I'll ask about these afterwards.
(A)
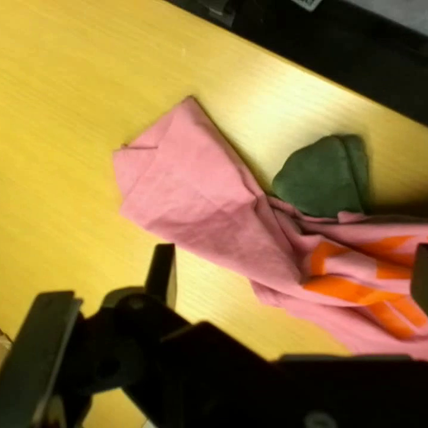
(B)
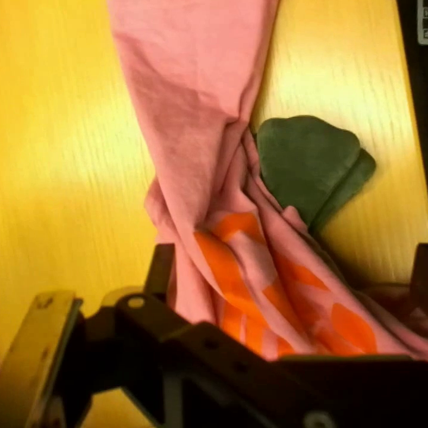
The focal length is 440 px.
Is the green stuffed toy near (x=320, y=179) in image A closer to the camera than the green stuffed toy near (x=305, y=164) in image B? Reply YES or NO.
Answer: NO
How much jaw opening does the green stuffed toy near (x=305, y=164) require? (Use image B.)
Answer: 7.8 centimetres
